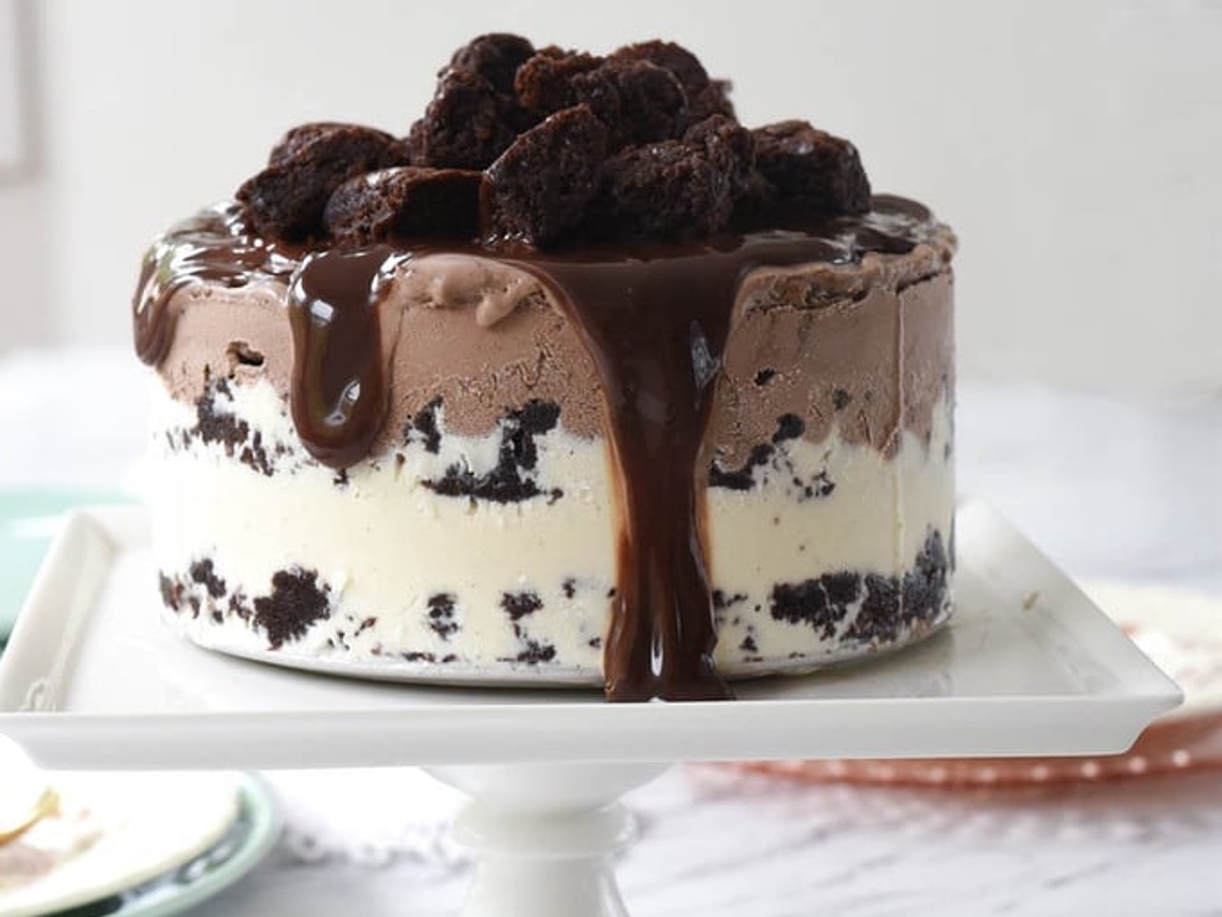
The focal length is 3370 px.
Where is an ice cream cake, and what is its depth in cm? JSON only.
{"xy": [554, 389], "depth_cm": 75.4}
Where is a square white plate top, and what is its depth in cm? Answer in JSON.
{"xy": [284, 712], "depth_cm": 72.2}
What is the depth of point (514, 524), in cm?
76.1
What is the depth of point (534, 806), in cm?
79.0
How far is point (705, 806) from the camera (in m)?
0.980
